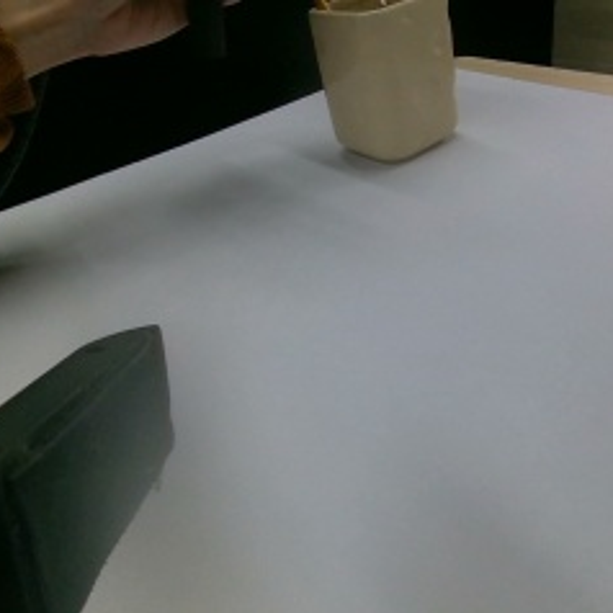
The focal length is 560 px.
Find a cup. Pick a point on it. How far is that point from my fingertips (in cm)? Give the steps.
Where the fingertips would meet: pixel (429, 340), depth ~ 11.2 cm
Cup: pixel (387, 78), depth ~ 39.1 cm
Forward = object depth - fingertip depth = 39.1 - 11.2 = 27.9 cm
Right of the fingertips ~ -0.7 cm
Down from the fingertips ~ -16.7 cm
Straight-line distance = sqrt(forward**2 + right**2 + down**2) = sqrt(27.9**2 + (-0.7)**2 + (-16.7)**2) = 32.5 cm
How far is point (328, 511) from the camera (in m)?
0.204
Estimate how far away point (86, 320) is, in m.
0.337
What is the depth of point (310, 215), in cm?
39.3
